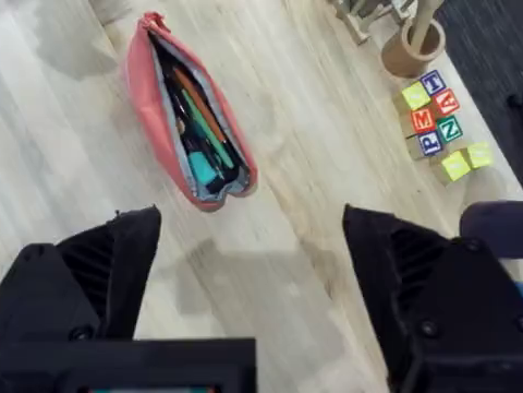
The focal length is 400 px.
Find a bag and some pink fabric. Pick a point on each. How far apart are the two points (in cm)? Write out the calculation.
Bag: pixel (178, 99), depth ≈ 46.9 cm
Pink fabric: pixel (142, 78), depth ≈ 43.1 cm
Gap across the image ≈ 3.6 cm
Depth gap = 46.9 - 43.1 = 3.8 cm
Total distance = √(gap across the image² + depth gap²) = √(3.6² + 3.8²) = 5.2 cm
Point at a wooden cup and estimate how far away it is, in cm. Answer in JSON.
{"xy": [405, 63], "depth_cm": 51.2}
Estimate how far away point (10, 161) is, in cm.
48.4
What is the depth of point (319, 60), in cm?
53.8
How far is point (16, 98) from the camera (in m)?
0.491
